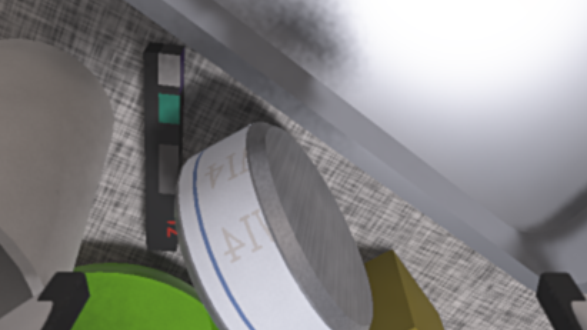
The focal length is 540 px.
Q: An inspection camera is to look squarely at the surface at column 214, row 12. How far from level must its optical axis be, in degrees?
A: 0
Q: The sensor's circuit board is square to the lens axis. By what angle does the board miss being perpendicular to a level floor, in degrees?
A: 60
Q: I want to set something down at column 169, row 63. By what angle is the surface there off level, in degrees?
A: 1
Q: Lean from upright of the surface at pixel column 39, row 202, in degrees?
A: 7
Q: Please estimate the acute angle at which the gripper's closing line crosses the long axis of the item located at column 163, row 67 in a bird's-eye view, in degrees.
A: 82
